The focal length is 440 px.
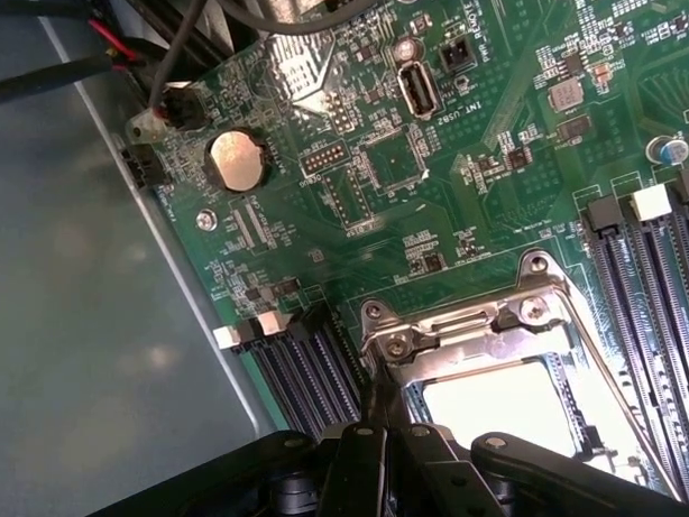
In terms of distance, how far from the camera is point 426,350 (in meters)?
0.150

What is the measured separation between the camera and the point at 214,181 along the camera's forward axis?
15.3 centimetres

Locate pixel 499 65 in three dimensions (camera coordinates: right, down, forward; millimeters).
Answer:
(43, -54, 122)

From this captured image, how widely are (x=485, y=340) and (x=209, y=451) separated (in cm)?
10.5

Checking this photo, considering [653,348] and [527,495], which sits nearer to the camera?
[527,495]

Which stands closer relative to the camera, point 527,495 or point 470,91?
point 527,495

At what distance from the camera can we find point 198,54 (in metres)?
0.152

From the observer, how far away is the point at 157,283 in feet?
0.528

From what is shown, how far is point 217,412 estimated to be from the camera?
167 millimetres

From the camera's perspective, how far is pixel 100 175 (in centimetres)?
15.3

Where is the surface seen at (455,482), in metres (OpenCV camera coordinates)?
(0.020, 0.042, 0.081)

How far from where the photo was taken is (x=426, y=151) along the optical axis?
13.5 centimetres

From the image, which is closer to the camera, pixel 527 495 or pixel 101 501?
pixel 527 495

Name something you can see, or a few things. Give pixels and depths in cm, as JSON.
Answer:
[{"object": "cpu", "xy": [502, 407], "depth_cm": 14.6}]

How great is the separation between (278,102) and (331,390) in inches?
4.17

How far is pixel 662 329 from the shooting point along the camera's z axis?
0.422 ft

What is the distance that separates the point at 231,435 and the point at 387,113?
131mm

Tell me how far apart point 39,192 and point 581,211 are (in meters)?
0.160
